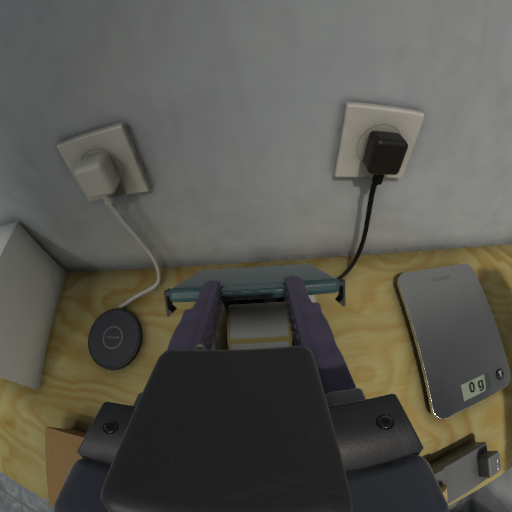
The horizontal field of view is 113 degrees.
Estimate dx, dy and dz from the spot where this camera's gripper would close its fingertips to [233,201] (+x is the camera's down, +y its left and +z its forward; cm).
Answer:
(-8.4, 2.4, 12.2)

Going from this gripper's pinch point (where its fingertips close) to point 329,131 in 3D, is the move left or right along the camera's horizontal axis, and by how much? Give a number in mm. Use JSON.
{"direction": "right", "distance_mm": 71}

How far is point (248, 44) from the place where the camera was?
149 mm

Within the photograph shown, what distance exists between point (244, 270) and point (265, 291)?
3.64 inches

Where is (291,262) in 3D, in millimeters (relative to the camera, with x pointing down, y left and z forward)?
(10, -53, 385)

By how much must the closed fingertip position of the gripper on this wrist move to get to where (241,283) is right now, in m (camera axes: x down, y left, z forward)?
(-0.003, 0.008, 0.012)

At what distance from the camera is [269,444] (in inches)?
1.08

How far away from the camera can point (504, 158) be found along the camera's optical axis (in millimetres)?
214

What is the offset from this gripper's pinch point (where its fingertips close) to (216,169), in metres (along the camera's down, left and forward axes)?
(-0.110, 0.038, 0.083)

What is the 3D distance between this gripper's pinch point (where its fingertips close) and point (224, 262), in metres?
0.229

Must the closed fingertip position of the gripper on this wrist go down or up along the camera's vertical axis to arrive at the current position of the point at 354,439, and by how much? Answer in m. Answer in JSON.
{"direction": "down", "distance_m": 0.018}

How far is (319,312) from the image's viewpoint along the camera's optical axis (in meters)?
0.118

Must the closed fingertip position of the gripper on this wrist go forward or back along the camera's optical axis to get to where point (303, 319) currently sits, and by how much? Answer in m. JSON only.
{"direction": "back", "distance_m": 0.054}

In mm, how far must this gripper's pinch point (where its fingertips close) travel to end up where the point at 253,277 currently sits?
35

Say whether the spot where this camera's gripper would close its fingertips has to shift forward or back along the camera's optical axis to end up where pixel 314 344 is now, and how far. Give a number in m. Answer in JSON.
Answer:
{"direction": "back", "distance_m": 0.072}

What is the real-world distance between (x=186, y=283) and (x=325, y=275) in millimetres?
104

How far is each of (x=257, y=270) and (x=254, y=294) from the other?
0.278 feet

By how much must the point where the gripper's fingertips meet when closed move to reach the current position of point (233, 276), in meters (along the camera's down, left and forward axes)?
(-0.005, 0.017, 0.046)

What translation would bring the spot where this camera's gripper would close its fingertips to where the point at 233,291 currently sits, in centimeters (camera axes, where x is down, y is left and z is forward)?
(-0.1, 1.2, -1.0)

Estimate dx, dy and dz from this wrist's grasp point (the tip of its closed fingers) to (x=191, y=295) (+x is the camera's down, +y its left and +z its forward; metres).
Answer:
(0.005, 0.042, 0.004)
